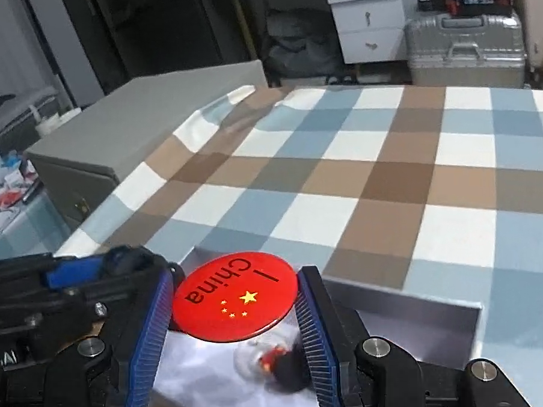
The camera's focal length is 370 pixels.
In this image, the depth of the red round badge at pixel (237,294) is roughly 112 millimetres.
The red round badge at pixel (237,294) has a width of 41 millimetres.
